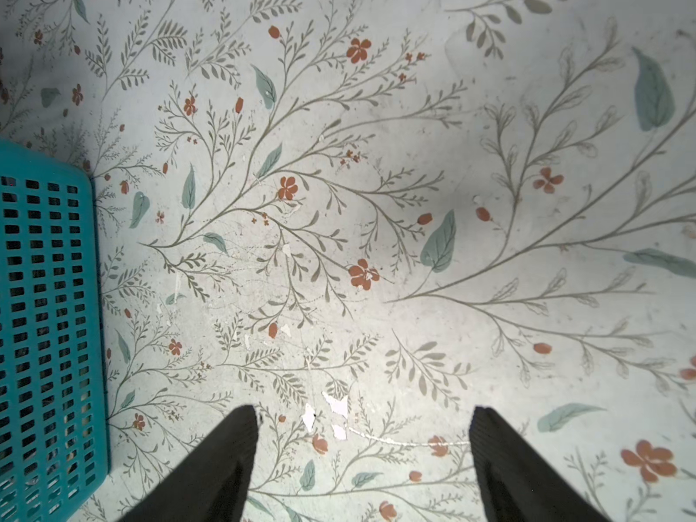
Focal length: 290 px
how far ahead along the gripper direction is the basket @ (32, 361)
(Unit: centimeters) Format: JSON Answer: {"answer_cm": 9.8}
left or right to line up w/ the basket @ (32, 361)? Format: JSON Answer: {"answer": "left"}
